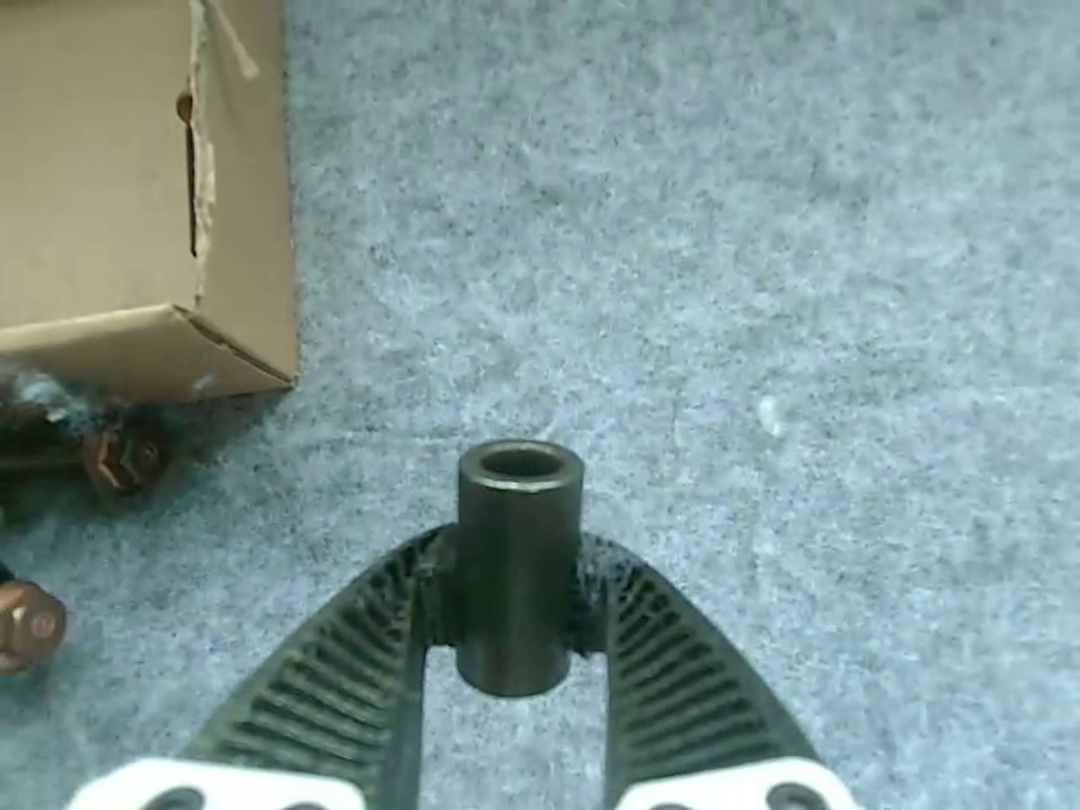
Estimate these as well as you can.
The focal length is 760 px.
Q1. Determine the length of the black sleeve. Measure in cm. A rough figure will do. Digits only.
A1. 4

